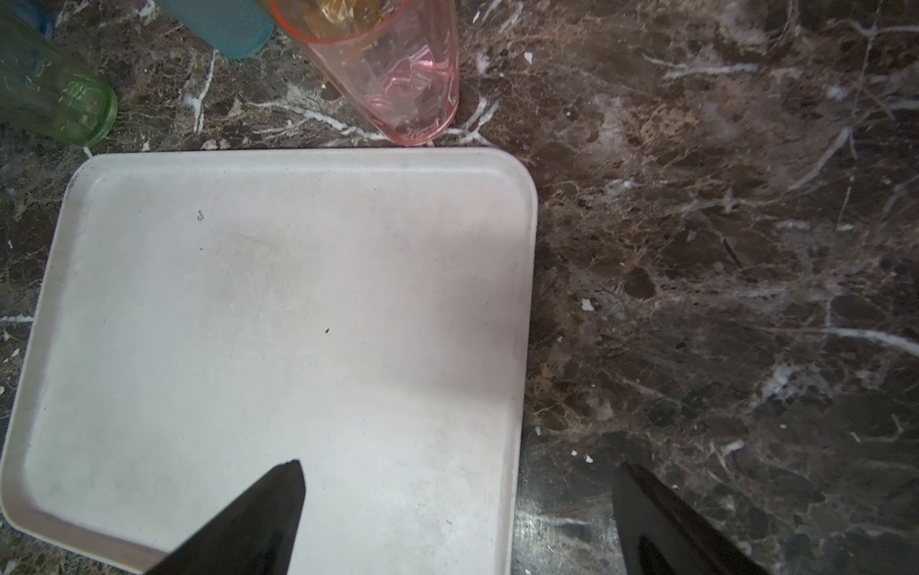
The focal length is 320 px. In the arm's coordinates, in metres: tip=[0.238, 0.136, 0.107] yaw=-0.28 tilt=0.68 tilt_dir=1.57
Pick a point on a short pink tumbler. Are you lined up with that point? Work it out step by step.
Short pink tumbler: at (390, 66)
Going straight down, the gripper lands at: (491, 422)
Offset right in the image ≈ -0.037 m
Offset up in the image ≈ 0.158 m
Image right, in the arm's axes = (cos(yaw), sin(yaw)) = (cos(-0.28), sin(-0.28)) = (0.961, -0.276)
Image up, in the arm's axes = (-sin(yaw), cos(yaw)) = (0.276, 0.961)
Move = offset right × image right + offset up × image up = -0.037 × (0.961, -0.276) + 0.158 × (0.276, 0.961) = (0.008, 0.162) m
Goal = tip + move = (0.238, 0.136) + (0.008, 0.162) = (0.246, 0.298) m
Length of the move = √(0.008² + 0.162²) = 0.162 m
Lined up (within 0.02 m)? 0.162 ≥ 0.02, so no
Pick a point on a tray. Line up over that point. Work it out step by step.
Tray: at (285, 302)
Going straight down, the gripper lands at: (491, 422)
Offset right in the image ≈ -0.141 m
Offset up in the image ≈ 0.069 m
Image right, in the arm's axes = (cos(yaw), sin(yaw)) = (cos(-0.28), sin(-0.28)) = (0.961, -0.276)
Image up, in the arm's axes = (-sin(yaw), cos(yaw)) = (0.276, 0.961)
Move = offset right × image right + offset up × image up = -0.141 × (0.961, -0.276) + 0.069 × (0.276, 0.961) = (-0.116, 0.105) m
Goal = tip + move = (0.238, 0.136) + (-0.116, 0.105) = (0.122, 0.241) m
Length of the move = √((-0.116)² + 0.105²) = 0.156 m
Lined up to begin with (within 0.02 m)? 0.156 ≥ 0.02, so no
